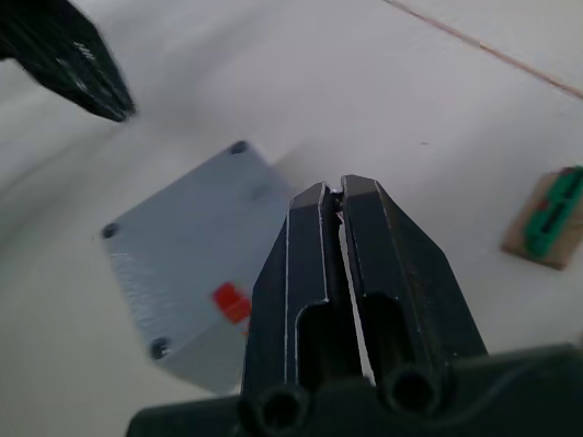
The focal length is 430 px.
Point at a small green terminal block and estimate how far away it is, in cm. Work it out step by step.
Location: (566, 191)
Endpoints: (542, 201), (567, 216)
Span in pixels = sqrt((567 - 542)^2 + (216 - 201)^2) = 29 px
Physical span: about 1.3 cm
Distance from the camera = focal length * physical span / span in pixels = 430 * 1.3 / 29 = 19.3 cm
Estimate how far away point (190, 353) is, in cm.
13.2
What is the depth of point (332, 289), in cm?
6.6
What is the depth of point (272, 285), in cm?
7.1
